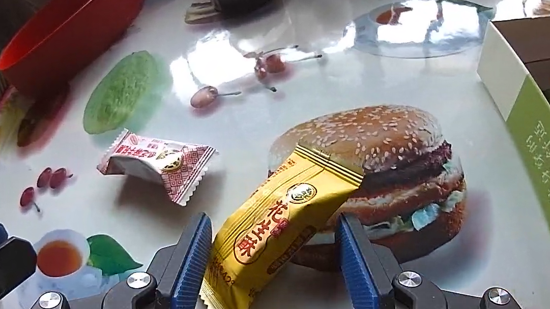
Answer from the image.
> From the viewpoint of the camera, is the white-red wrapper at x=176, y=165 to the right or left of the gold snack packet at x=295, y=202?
Left.
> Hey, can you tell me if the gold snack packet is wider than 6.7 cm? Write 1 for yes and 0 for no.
0
